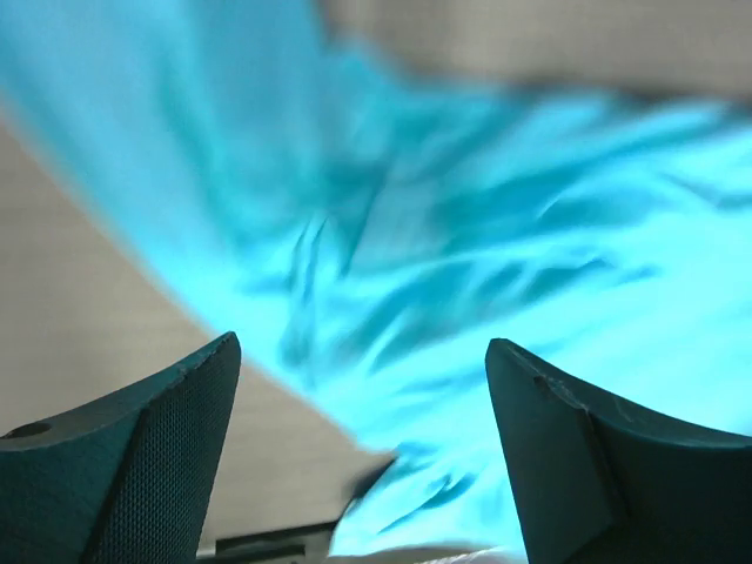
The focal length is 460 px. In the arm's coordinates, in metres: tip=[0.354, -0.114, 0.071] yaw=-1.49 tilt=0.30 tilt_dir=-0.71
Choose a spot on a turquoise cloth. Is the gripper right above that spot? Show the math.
Turquoise cloth: pixel (341, 212)
Where the gripper would land: (338, 246)
Offset right in the picture ≈ 0.001 m
Offset up in the picture ≈ 0.017 m
Picture right, in the arm's axes = (cos(yaw), sin(yaw)) = (cos(-1.49), sin(-1.49)) = (0.081, -0.997)
Picture up, in the arm's axes = (-sin(yaw), cos(yaw)) = (0.997, 0.081)
Move = offset right × picture right + offset up × picture up = 0.001 × (0.081, -0.997) + 0.017 × (0.997, 0.081) = (0.017, 0.000) m
Goal = tip + move = (0.354, -0.114) + (0.017, 0.000) = (0.371, -0.114) m
Length of the move = √(0.017² + 0.000²) = 0.017 m
Lined up (within 0.02 m)? 0.017 < 0.02, so yes
